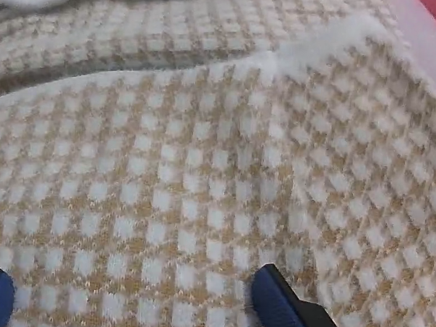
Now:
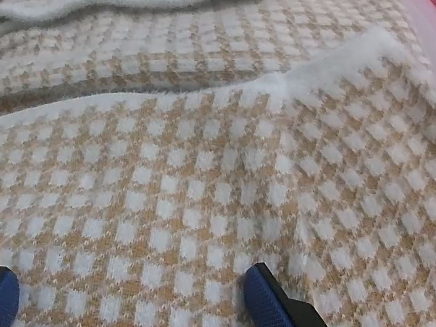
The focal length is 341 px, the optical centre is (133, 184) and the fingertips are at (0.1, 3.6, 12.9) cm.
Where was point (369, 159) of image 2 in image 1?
[356, 128]
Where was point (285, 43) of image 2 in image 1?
[275, 26]
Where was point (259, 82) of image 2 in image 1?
[251, 59]
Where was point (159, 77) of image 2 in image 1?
[156, 56]
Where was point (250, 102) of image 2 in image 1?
[243, 75]
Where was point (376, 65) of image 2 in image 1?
[360, 44]
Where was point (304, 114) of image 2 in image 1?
[293, 88]
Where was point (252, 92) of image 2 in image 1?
[244, 67]
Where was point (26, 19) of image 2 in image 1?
[24, 6]
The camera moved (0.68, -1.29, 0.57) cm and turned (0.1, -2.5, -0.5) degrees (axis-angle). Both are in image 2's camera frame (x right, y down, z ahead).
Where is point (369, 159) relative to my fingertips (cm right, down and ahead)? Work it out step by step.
Same point in image 1: (356, 128)
Lens distortion: too large to triangulate
Depth ≈ 11.1 cm
Right of the camera ≈ 9.3 cm
Down from the camera ≈ -1.0 cm
From the fingertips = (right, down, depth) - fingertips = (9.3, -1.0, 11.1) - (0.1, 3.6, 12.9) = (9.2, -4.6, -1.8) cm
Between the fingers? no
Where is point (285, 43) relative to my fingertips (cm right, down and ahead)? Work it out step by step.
Same point in image 1: (275, 26)
Lens distortion: too large to triangulate
Depth ≈ 14.5 cm
Right of the camera ≈ 7.5 cm
Down from the camera ≈ -6.9 cm
From the fingertips = (right, down, depth) - fingertips = (7.5, -6.9, 14.5) - (0.1, 3.6, 12.9) = (7.4, -10.5, 1.6) cm
Between the fingers? no
